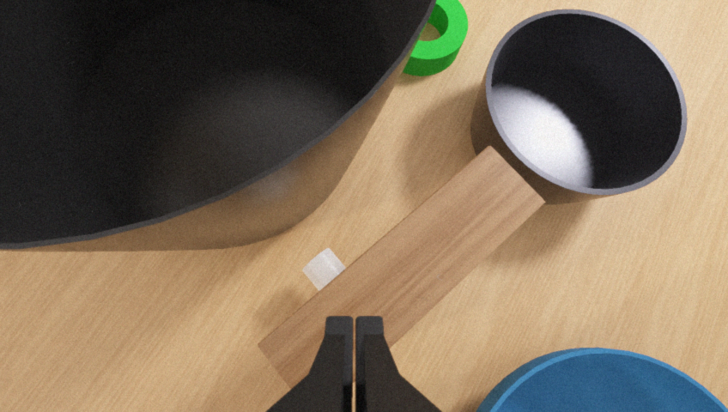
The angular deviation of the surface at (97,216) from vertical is 9°.
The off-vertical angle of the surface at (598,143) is 90°.
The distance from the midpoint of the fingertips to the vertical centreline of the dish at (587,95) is 176 millimetres.
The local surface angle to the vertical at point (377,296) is 90°.
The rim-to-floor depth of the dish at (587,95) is 47 millimetres.
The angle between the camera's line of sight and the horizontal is 75°.
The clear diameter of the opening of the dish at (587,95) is 106 millimetres.
